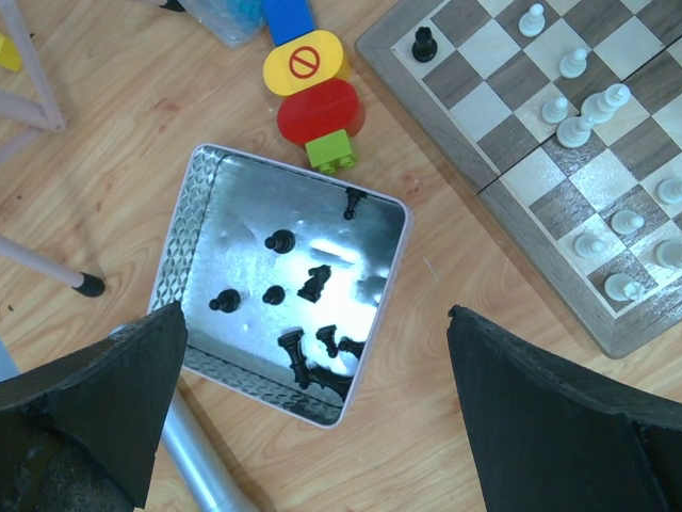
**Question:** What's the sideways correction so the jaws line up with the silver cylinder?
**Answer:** 9.0 centimeters left.

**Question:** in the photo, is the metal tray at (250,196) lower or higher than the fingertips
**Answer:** Higher.

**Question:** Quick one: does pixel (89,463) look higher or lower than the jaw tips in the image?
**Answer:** Lower.

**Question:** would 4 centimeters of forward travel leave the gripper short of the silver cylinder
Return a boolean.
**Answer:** False

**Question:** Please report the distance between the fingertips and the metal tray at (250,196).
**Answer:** 25.3 centimeters.

